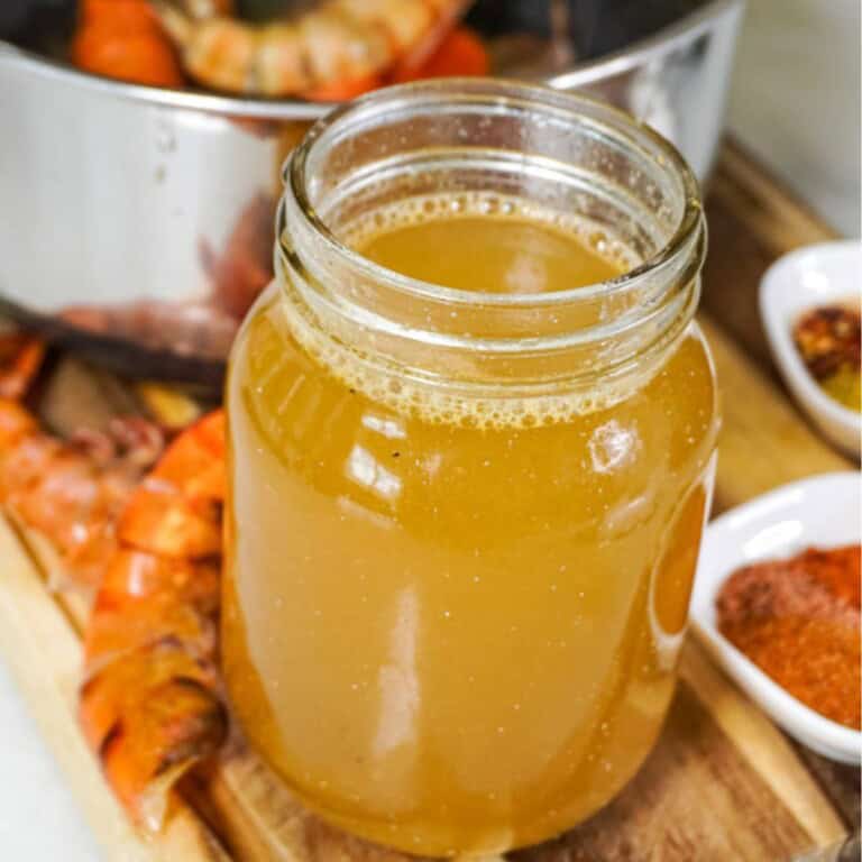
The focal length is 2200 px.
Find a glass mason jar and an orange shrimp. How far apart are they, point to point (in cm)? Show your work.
Glass mason jar: pixel (465, 478), depth ≈ 34.6 cm
Orange shrimp: pixel (161, 630), depth ≈ 43.0 cm
Difference in the image plane ≈ 6.6 cm
Depth difference = 43.0 − 34.6 = 8.4 cm
Distance = √(difference in the image plane² + depth difference²) = √(6.6² + 8.4²) = 10.7 cm
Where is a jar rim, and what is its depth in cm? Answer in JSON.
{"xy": [501, 98], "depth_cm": 38.6}
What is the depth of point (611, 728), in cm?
39.0
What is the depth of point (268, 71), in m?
0.524
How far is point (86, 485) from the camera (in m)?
0.465
